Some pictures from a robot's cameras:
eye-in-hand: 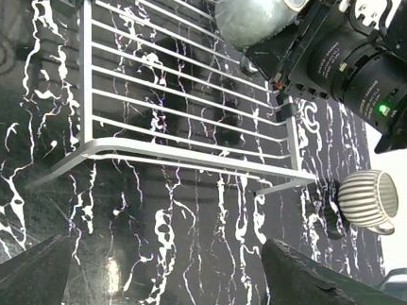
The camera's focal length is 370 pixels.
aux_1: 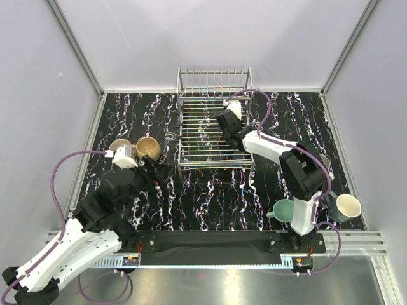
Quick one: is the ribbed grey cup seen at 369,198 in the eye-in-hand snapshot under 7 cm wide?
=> no
